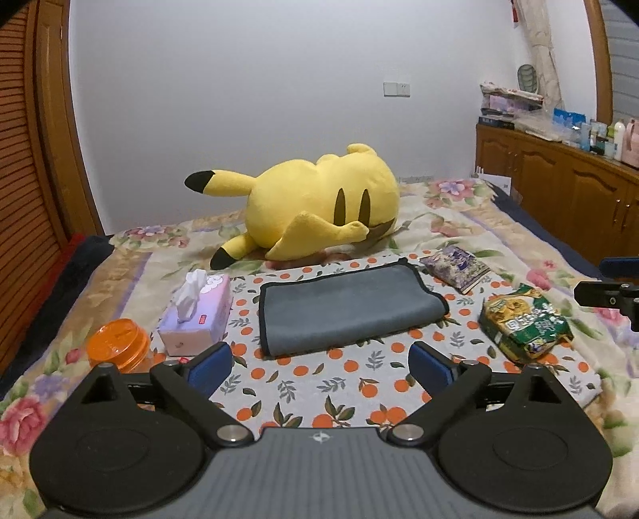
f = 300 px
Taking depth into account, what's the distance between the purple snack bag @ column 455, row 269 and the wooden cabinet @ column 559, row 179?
117.4 cm
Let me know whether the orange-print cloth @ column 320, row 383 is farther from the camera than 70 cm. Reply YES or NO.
NO
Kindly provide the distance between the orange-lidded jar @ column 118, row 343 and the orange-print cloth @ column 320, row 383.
26.0 cm
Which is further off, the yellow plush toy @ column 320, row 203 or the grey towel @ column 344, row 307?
the yellow plush toy
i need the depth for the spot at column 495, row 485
3.8 cm
